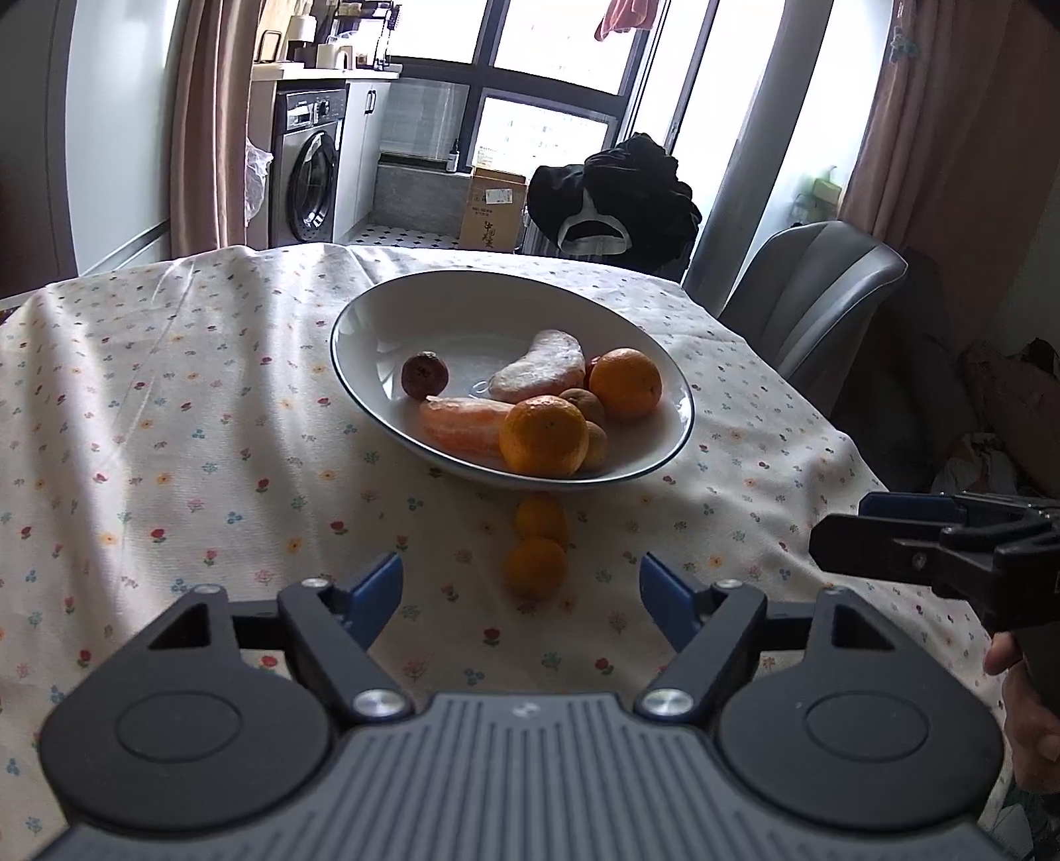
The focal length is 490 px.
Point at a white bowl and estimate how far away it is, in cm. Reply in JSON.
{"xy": [480, 321], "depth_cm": 33.2}
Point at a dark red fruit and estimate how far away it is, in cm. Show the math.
Position in the image: (424, 375)
Edges: (402, 387), (445, 365)
Size in the image = sqrt((445 - 402)^2 + (387 - 365)^2) = 48 px
Physical size: about 2.6 cm
Distance from the camera = focal length * physical size / size in the image = 490 * 2.6 / 48 = 26.5 cm
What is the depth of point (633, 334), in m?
0.328
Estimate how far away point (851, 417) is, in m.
1.183
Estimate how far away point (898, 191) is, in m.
0.809
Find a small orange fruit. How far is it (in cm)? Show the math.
Position in the image: (627, 384)
Edges: (607, 353), (646, 415)
Size in the image = sqrt((646 - 607)^2 + (415 - 353)^2) = 73 px
Physical size: about 4.1 cm
Distance from the camera = focal length * physical size / size in the image = 490 * 4.1 / 73 = 27.5 cm
